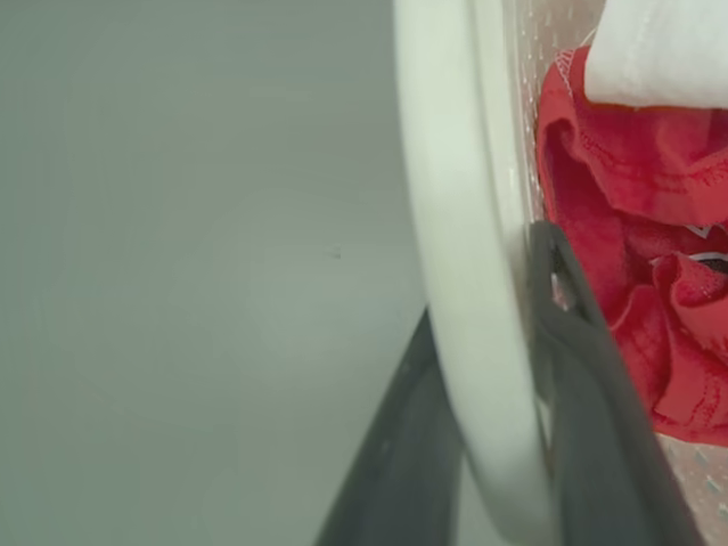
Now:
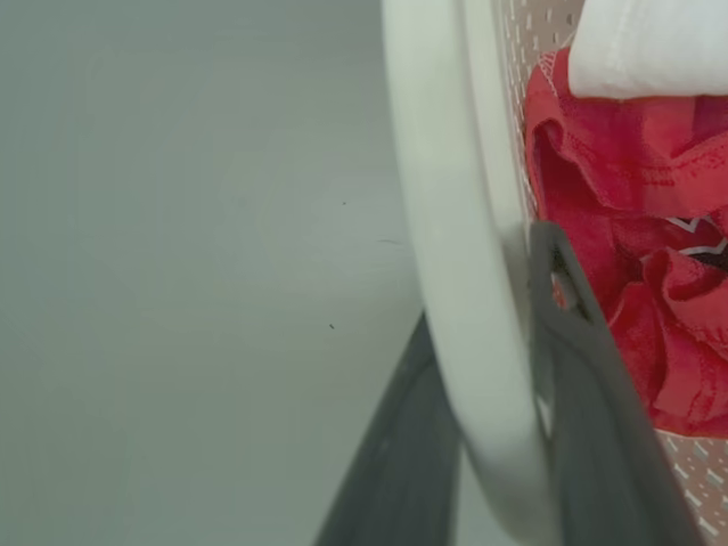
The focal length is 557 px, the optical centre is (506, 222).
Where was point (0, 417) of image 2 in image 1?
[79, 309]
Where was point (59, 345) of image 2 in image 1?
[130, 257]
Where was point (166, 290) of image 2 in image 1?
[215, 216]
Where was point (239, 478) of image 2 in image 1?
[261, 345]
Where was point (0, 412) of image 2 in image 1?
[79, 305]
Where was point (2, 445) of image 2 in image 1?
[78, 330]
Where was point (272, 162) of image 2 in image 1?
[295, 131]
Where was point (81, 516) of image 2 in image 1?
[136, 381]
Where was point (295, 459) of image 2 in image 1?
[303, 330]
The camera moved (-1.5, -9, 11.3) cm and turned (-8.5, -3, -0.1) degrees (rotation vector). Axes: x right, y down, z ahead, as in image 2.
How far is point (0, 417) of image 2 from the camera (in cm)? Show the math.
Same point in image 1: (79, 309)
Lens distortion: too large to triangulate
Depth by eye ≈ 25.2 cm
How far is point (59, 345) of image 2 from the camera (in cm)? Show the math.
Same point in image 1: (130, 257)
Lens distortion: too large to triangulate
Depth by eye ≈ 25.5 cm
